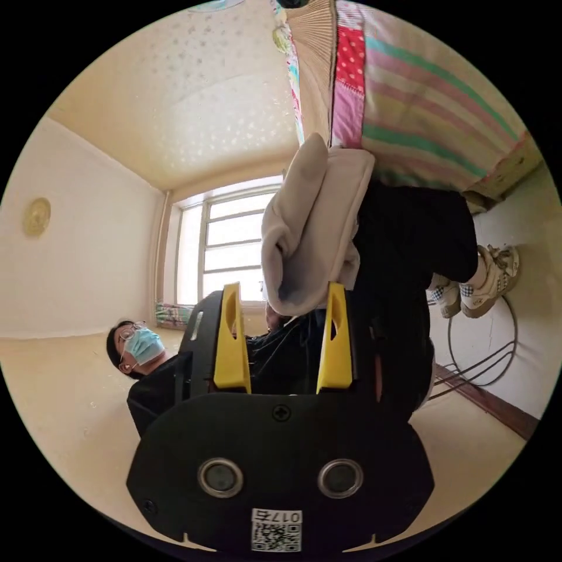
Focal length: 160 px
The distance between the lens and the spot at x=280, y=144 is 1.72 m.
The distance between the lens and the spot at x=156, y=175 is 1.86 m.
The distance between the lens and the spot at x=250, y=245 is 2.26 m.
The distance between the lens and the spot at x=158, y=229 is 2.32 m.
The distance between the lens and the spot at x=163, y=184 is 2.13 m.
